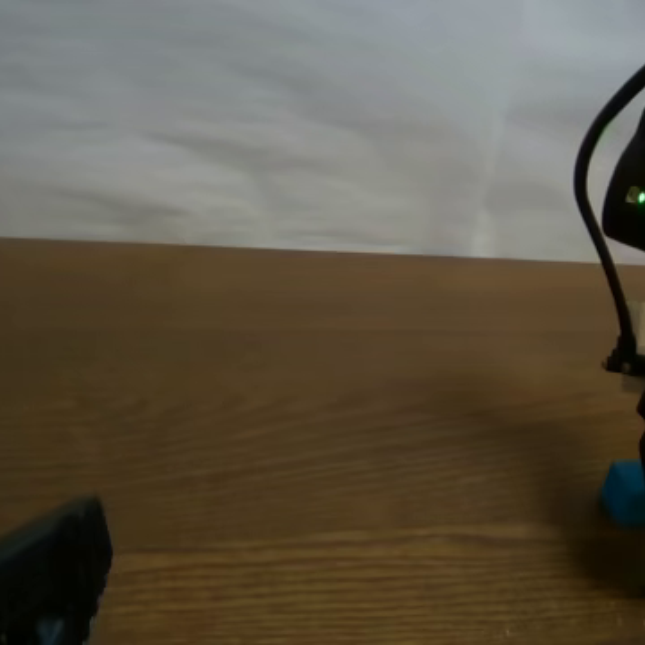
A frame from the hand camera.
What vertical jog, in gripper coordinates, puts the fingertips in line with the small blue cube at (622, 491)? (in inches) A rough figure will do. Go 7 in down.
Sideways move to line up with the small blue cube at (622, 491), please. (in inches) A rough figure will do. 5 in right, approximately.
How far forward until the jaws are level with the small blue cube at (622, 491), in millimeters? Estimated 199 mm.
